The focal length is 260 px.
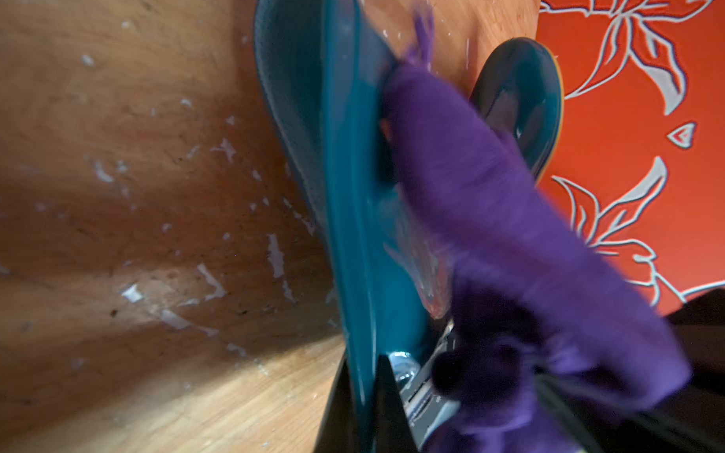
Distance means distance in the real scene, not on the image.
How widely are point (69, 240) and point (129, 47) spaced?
0.173ft

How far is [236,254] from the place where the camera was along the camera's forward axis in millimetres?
108

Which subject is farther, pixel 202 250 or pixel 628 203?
pixel 628 203

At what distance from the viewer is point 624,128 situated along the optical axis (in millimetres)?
519

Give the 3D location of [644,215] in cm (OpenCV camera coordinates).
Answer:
(55.4, -2.0, 51.1)

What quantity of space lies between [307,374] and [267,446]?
3.4 centimetres

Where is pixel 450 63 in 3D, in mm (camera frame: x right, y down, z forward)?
(81, -140, 239)

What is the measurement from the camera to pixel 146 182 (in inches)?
3.24

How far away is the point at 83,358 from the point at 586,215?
0.752 m

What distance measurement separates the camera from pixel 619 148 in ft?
1.727

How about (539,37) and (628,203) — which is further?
(539,37)

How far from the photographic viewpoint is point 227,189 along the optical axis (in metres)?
0.101

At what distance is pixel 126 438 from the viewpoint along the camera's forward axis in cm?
8.9

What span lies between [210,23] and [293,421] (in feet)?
0.575

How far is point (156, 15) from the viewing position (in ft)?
0.255

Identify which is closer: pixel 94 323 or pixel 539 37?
pixel 94 323

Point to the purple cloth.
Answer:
[493, 237]

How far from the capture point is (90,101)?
0.070 m
